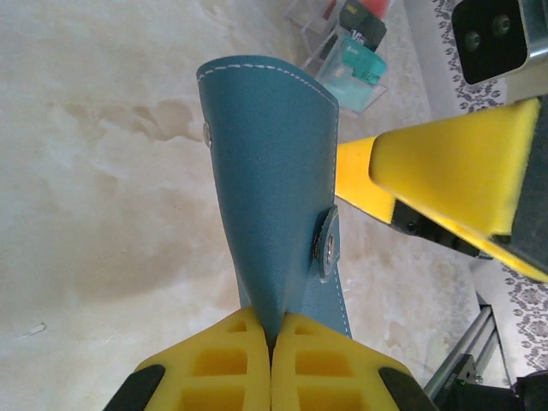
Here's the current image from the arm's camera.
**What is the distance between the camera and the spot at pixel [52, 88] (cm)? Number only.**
16.0

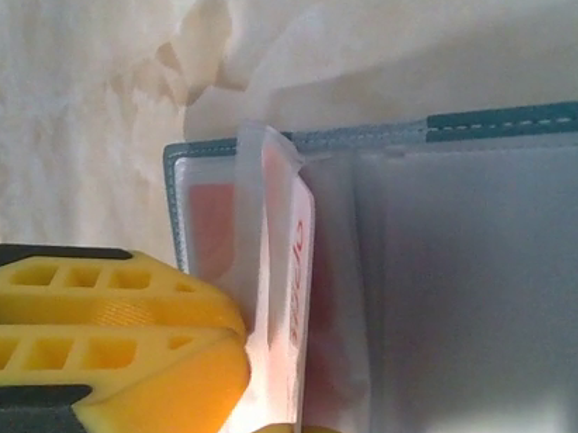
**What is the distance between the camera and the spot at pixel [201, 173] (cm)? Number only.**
16.4

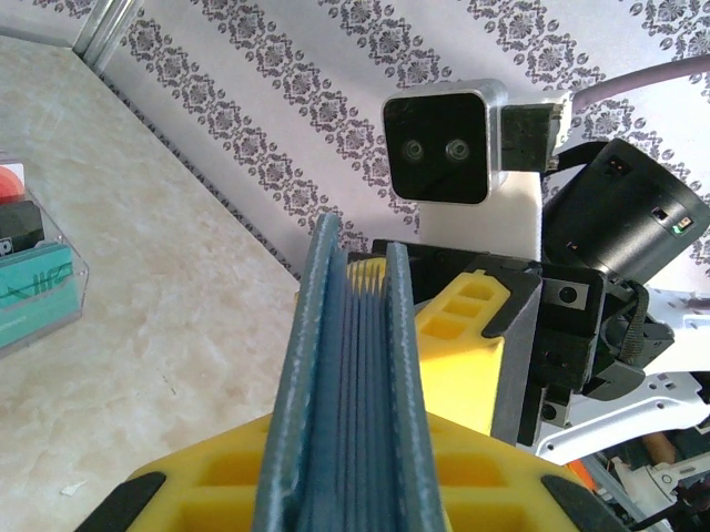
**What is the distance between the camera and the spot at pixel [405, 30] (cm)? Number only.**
61.5

